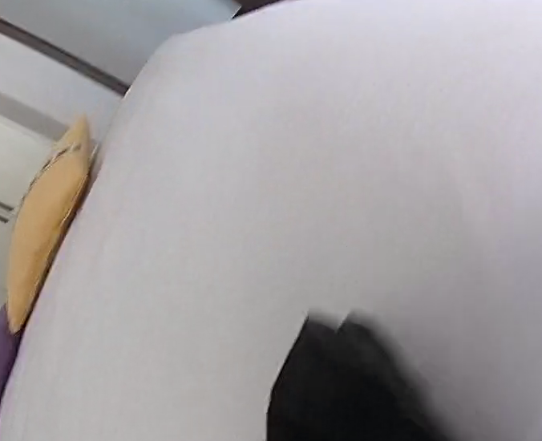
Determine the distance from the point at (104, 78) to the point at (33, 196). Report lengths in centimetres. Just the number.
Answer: 168.3
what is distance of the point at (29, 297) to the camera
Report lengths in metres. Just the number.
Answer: 1.047
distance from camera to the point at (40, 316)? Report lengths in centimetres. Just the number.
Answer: 86.9
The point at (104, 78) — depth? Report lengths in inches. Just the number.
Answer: 98.7
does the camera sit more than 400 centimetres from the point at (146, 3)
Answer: No.
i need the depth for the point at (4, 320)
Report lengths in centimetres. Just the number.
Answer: 110.8
